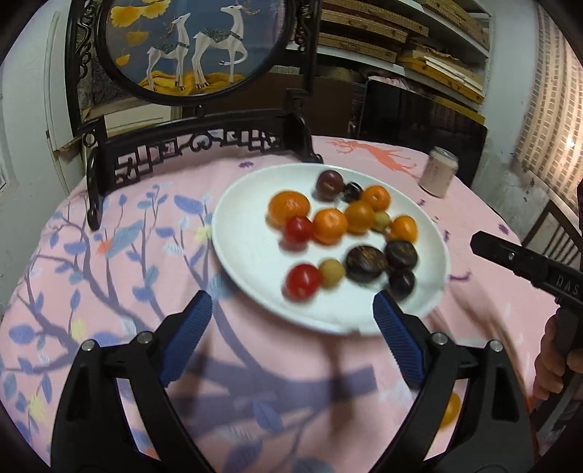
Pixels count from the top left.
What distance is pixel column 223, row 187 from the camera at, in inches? 12.1 in
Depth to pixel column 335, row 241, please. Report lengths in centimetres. 22.7 cm
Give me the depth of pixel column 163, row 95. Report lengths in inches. 9.1 in
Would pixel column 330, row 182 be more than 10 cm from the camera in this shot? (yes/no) yes
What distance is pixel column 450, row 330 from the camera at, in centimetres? 16.8 cm
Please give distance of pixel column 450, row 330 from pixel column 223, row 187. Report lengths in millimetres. 335 mm
